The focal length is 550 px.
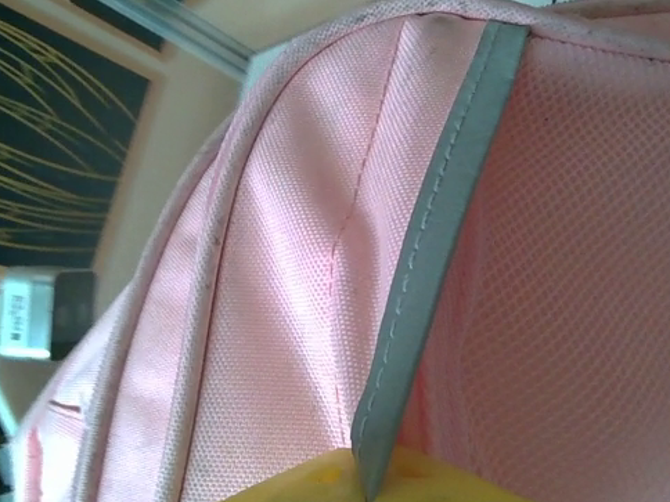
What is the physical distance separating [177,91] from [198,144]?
0.080 metres

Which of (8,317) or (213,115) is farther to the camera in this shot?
(213,115)

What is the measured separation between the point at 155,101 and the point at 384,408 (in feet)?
2.661

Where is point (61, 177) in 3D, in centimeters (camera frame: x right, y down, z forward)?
(-35.8, -9.6, 73.4)

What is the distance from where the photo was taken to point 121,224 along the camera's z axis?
0.781m

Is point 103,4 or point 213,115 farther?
point 213,115

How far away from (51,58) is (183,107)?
0.179 metres

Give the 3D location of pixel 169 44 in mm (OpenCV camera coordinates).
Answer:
(-241, -301, 820)

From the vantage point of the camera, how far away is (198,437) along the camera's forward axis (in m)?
0.123

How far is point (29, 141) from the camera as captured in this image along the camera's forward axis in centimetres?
71.0

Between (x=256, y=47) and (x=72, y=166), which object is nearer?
(x=72, y=166)

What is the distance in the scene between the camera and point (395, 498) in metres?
0.070

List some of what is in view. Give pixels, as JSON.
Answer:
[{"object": "grey trim strip", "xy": [433, 242]}]

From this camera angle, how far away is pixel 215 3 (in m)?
0.761

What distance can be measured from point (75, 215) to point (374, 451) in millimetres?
755

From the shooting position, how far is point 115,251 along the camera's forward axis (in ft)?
2.544

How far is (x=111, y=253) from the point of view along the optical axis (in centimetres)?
77.2

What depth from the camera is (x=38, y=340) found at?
24.1 centimetres
